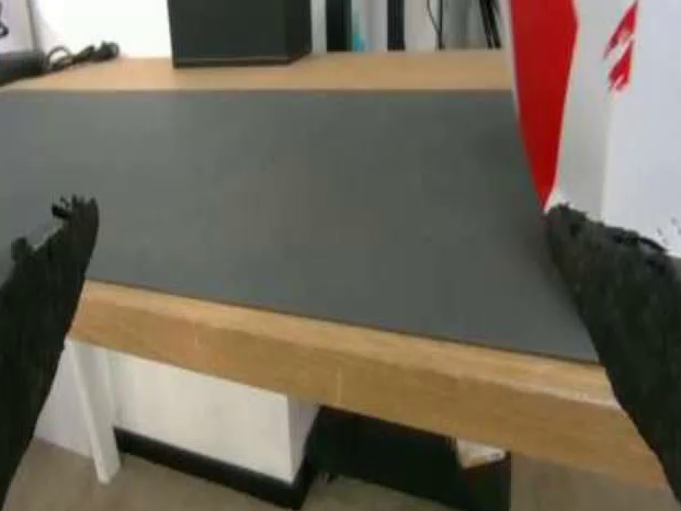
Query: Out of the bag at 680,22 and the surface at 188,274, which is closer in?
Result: the bag at 680,22
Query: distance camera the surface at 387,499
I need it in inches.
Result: roughly 49.4 in
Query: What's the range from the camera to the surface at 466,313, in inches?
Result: roughly 10.1 in
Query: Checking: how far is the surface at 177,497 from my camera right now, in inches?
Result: roughly 49.7 in
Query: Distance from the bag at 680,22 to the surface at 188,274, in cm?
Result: roughly 23.5 cm
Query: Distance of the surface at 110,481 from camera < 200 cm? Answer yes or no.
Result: yes
